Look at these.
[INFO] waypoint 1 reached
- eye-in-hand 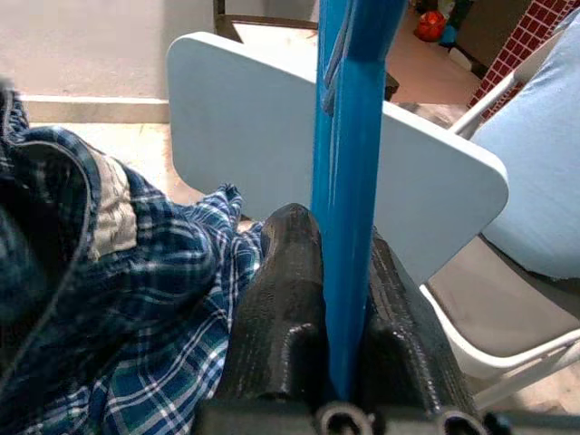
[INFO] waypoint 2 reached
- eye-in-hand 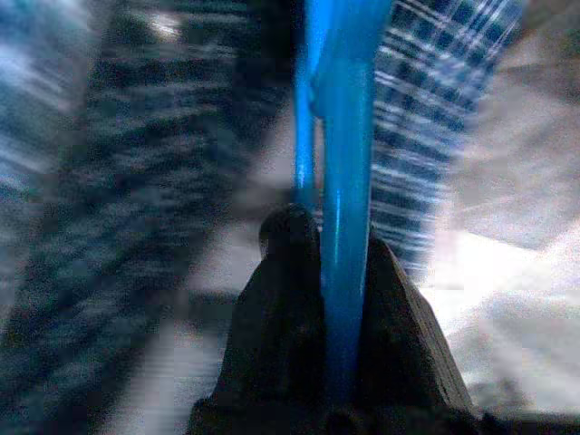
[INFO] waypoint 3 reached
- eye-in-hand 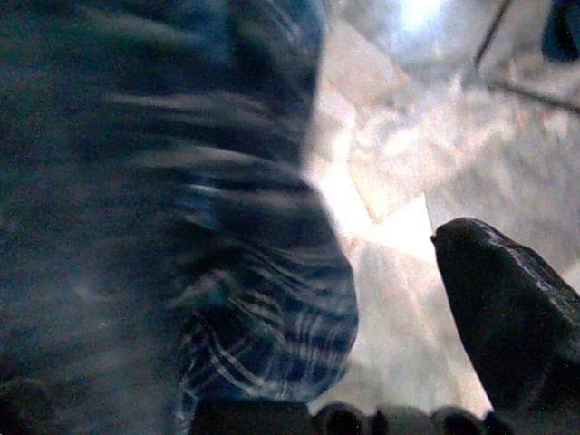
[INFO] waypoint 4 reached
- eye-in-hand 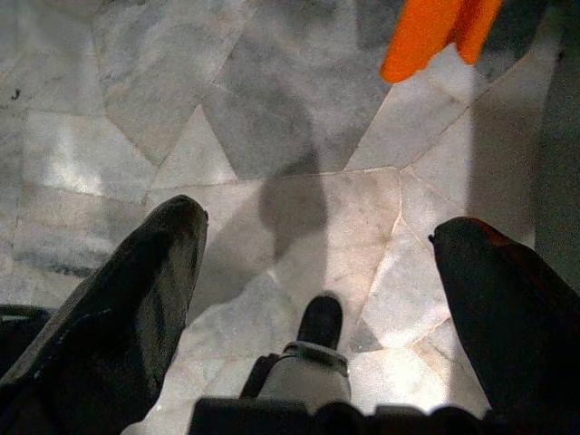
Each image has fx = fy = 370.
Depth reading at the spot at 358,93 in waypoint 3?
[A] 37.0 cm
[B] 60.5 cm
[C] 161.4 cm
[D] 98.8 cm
D
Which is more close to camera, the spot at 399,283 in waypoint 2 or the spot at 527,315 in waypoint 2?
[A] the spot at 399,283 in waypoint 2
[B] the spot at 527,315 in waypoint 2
A
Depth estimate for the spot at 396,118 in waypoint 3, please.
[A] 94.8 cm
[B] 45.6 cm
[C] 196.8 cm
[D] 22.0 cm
A
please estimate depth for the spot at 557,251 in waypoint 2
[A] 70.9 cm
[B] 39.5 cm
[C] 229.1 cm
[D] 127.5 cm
A
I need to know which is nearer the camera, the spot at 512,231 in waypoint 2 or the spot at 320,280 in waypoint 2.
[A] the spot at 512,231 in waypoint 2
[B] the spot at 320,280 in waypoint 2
B
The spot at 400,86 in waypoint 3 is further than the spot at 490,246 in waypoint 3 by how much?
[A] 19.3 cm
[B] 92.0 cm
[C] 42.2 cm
B
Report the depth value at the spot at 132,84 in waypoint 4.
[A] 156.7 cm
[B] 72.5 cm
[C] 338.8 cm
B
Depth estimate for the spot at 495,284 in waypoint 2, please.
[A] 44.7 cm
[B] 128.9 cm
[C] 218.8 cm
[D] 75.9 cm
D
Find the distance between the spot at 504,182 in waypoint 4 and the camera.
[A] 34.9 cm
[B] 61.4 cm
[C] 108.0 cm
B
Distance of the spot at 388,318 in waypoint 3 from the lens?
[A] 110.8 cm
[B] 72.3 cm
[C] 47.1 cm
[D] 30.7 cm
B
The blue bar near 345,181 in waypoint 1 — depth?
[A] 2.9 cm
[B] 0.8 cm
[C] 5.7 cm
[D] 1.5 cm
C
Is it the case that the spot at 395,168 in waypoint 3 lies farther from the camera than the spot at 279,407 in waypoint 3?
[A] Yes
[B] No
A
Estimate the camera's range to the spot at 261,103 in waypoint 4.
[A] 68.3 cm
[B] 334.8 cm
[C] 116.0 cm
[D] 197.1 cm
A
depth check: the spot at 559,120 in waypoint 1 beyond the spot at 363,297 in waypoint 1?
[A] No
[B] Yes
B
